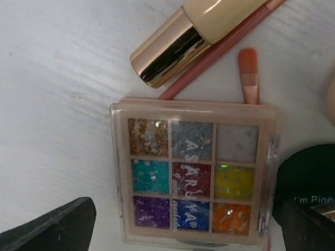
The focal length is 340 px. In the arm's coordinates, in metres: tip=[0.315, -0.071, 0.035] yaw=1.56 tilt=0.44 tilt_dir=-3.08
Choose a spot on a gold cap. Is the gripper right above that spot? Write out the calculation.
Gold cap: at (172, 48)
Going straight down, the gripper lands at: (188, 195)
Gap right in the picture ≈ -0.005 m
Gap up in the picture ≈ 0.066 m
Picture right, in the arm's axes = (cos(yaw), sin(yaw)) = (cos(1.56), sin(1.56)) = (0.011, 1.000)
Picture up, in the arm's axes = (-sin(yaw), cos(yaw)) = (-1.000, 0.011)
Move = gap right * picture right + gap up * picture up = -0.005 * (0.011, 1.000) + 0.066 * (-1.000, 0.011) = (-0.066, -0.004) m
Goal = tip + move = (0.315, -0.071) + (-0.066, -0.004) = (0.249, -0.075) m
Length of the move = sqrt((-0.066)^2 + (-0.004)^2) = 0.066 m
Lined up (within 0.02 m)? 0.066 >= 0.02, so no
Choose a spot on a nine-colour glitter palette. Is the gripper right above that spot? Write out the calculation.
Nine-colour glitter palette: at (196, 177)
Going straight down, the gripper lands at: (188, 195)
Gap right in the picture ≈ 0.004 m
Gap up in the picture ≈ 0.009 m
Picture right, in the arm's axes = (cos(yaw), sin(yaw)) = (cos(1.56), sin(1.56)) = (0.011, 1.000)
Picture up, in the arm's axes = (-sin(yaw), cos(yaw)) = (-1.000, 0.011)
Move = gap right * picture right + gap up * picture up = 0.004 * (0.011, 1.000) + 0.009 * (-1.000, 0.011) = (-0.009, 0.004) m
Goal = tip + move = (0.315, -0.071) + (-0.009, 0.004) = (0.306, -0.067) m
Length of the move = sqrt((-0.009)^2 + 0.004^2) = 0.010 m
Lined up (within 0.02 m)? 0.010 < 0.02, so yes
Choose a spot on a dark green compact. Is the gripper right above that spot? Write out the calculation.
Dark green compact: at (322, 177)
Going straight down, the gripper lands at: (188, 195)
Gap right in the picture ≈ 0.061 m
Gap up in the picture ≈ 0.010 m
Picture right, in the arm's axes = (cos(yaw), sin(yaw)) = (cos(1.56), sin(1.56)) = (0.011, 1.000)
Picture up, in the arm's axes = (-sin(yaw), cos(yaw)) = (-1.000, 0.011)
Move = gap right * picture right + gap up * picture up = 0.061 * (0.011, 1.000) + 0.010 * (-1.000, 0.011) = (-0.009, 0.061) m
Goal = tip + move = (0.315, -0.071) + (-0.009, 0.061) = (0.306, -0.010) m
Length of the move = sqrt((-0.009)^2 + 0.061^2) = 0.062 m
Lined up (within 0.02 m)? 0.062 >= 0.02, so no
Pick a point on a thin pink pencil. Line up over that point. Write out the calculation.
Thin pink pencil: at (241, 32)
Going straight down, the gripper lands at: (188, 195)
Gap right in the picture ≈ 0.021 m
Gap up in the picture ≈ 0.071 m
Picture right, in the arm's axes = (cos(yaw), sin(yaw)) = (cos(1.56), sin(1.56)) = (0.011, 1.000)
Picture up, in the arm's axes = (-sin(yaw), cos(yaw)) = (-1.000, 0.011)
Move = gap right * picture right + gap up * picture up = 0.021 * (0.011, 1.000) + 0.071 * (-1.000, 0.011) = (-0.071, 0.022) m
Goal = tip + move = (0.315, -0.071) + (-0.071, 0.022) = (0.244, -0.049) m
Length of the move = sqrt((-0.071)^2 + 0.022^2) = 0.074 m
Lined up to begin with (within 0.02 m)? 0.074 >= 0.02, so no
